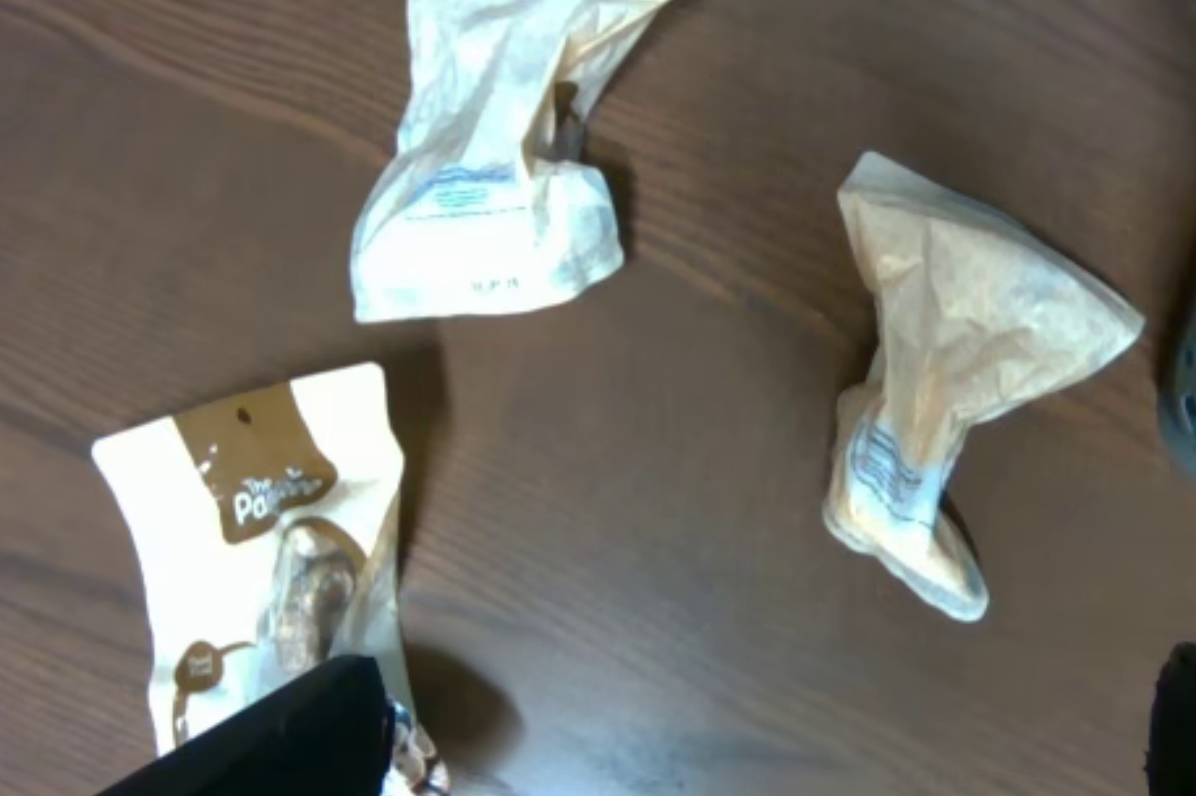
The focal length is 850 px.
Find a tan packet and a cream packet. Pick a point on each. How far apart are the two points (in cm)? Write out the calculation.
Tan packet: pixel (252, 480), depth ≈ 38.6 cm
Cream packet: pixel (1003, 323), depth ≈ 38.3 cm
Offset across the image ≈ 34.9 cm
Depth offset = 38.6 - 38.3 = 0.3 cm
Total distance = √(offset across the image² + depth offset²) = √(34.9² + 0.3²) = 34.9 cm
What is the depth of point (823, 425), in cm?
41.0
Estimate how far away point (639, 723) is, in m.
0.383
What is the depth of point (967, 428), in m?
0.379
